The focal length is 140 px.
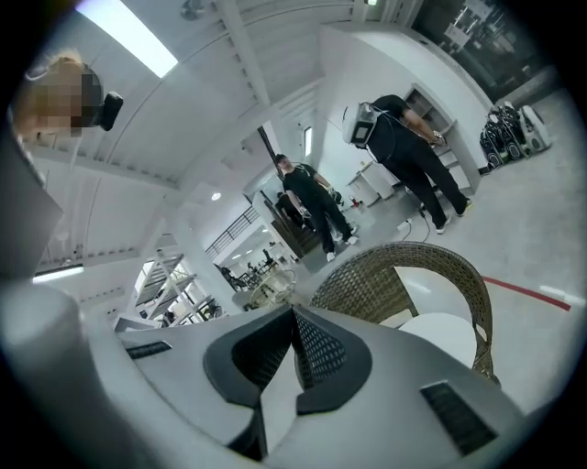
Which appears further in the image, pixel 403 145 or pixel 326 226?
pixel 326 226

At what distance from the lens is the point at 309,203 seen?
1.620 meters

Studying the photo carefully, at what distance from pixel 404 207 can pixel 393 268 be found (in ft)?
5.623

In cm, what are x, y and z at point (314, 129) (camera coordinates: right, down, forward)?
(50.2, -261.1, 292.1)

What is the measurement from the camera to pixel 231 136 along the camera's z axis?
5.259ft

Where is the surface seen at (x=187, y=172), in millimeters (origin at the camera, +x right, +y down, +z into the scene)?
(-1578, -931, 1662)

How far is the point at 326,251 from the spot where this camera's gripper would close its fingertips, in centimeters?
166.6

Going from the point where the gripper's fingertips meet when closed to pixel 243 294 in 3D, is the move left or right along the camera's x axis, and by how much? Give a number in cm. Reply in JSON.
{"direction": "left", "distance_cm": 58.9}

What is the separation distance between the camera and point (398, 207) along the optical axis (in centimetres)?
154.3

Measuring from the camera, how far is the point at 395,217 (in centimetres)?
155.3

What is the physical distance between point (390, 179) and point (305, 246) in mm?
2550

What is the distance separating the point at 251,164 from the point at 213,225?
136.74 inches

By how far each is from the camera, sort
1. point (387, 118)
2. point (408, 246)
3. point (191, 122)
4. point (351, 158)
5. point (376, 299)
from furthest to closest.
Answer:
1. point (351, 158)
2. point (191, 122)
3. point (387, 118)
4. point (376, 299)
5. point (408, 246)

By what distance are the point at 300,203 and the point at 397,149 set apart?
118.0 cm

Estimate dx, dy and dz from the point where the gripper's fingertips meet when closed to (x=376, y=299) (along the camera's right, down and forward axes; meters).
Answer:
(0.267, 0.152, 0.269)

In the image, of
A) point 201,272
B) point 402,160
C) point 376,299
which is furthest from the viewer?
point 201,272

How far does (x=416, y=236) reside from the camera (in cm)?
112.7

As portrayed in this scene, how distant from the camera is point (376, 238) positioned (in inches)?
61.81

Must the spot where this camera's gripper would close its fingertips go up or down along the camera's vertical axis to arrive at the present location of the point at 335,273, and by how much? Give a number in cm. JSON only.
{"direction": "down", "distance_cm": 7.5}

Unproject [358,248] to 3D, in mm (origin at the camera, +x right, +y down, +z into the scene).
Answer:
(775, 164, 1579)

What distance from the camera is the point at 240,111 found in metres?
1.475

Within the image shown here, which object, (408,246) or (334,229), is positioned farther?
(334,229)

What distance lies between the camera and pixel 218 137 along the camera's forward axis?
1601mm

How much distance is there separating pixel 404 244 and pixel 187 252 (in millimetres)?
2319

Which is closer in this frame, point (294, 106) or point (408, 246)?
point (408, 246)

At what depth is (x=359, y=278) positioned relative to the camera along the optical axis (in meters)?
0.405

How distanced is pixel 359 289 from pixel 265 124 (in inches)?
106.35
